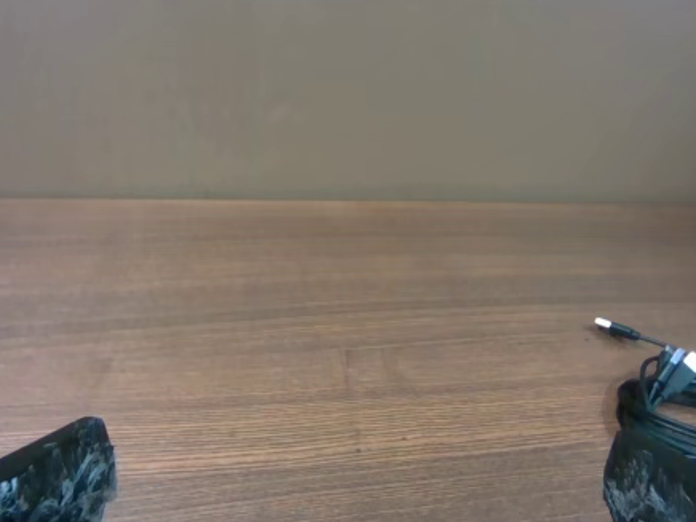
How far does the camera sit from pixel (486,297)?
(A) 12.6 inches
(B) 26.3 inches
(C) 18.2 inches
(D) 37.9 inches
C
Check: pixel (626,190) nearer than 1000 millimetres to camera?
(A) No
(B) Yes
B
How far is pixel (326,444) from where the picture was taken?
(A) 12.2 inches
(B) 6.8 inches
A
